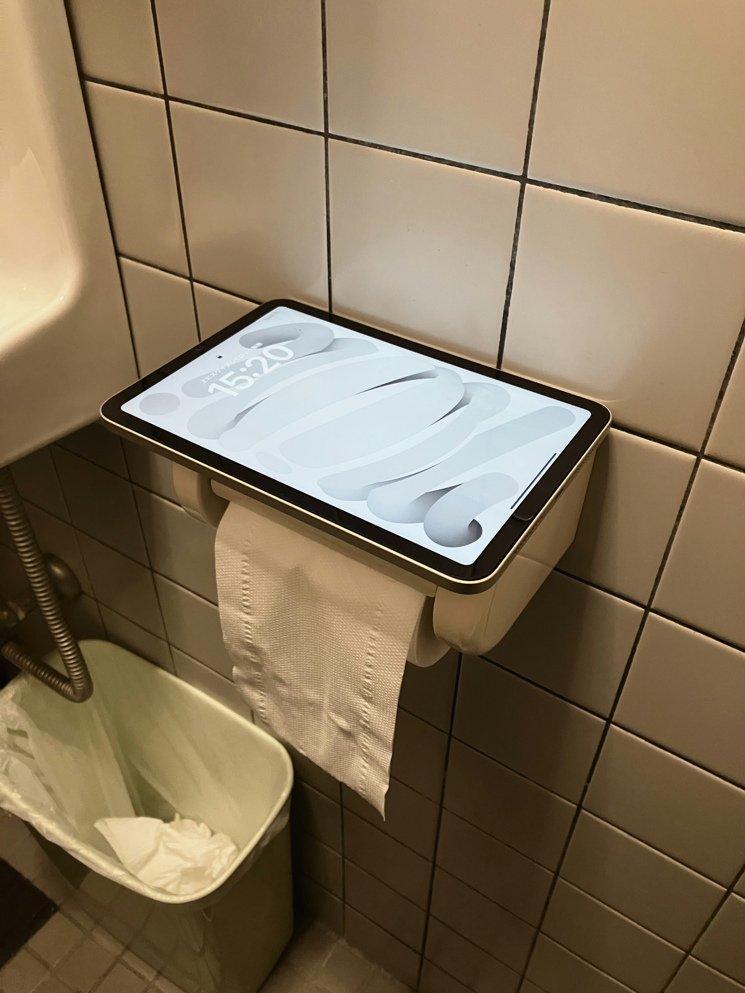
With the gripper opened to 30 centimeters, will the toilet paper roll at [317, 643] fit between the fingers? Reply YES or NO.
YES

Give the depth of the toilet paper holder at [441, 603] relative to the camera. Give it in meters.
0.562 meters

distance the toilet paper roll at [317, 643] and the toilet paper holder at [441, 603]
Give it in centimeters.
10.3 centimeters

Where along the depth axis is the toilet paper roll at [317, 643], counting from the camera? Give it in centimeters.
63.4 centimeters

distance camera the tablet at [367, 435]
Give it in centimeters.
57.9 centimeters

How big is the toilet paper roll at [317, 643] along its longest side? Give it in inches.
7.8 inches

